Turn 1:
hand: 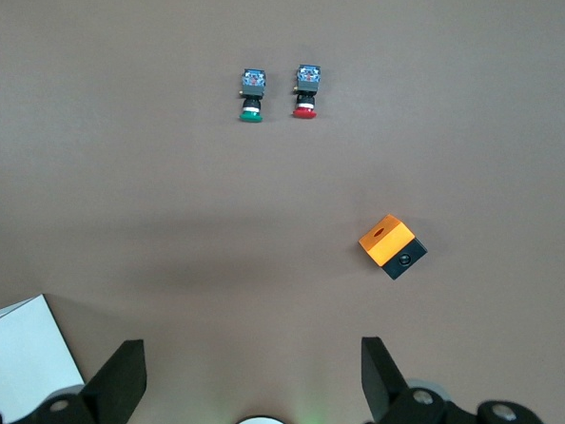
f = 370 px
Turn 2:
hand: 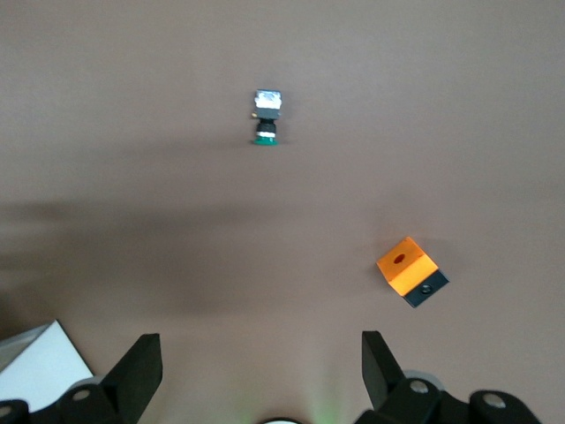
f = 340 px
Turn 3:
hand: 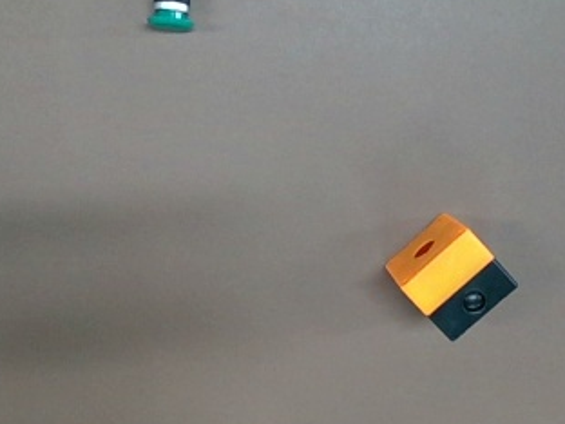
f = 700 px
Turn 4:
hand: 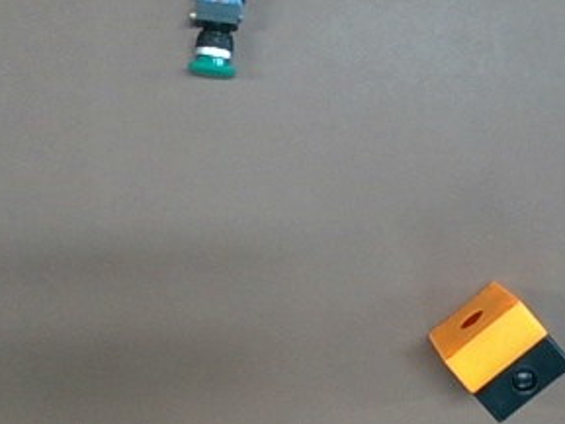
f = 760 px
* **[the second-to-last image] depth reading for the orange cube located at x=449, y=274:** 565 millimeters
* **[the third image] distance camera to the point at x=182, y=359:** 648 millimeters
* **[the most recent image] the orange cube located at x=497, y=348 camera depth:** 559 millimeters
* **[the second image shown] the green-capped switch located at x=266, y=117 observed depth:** 496 millimeters
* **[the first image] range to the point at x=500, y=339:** 682 millimeters
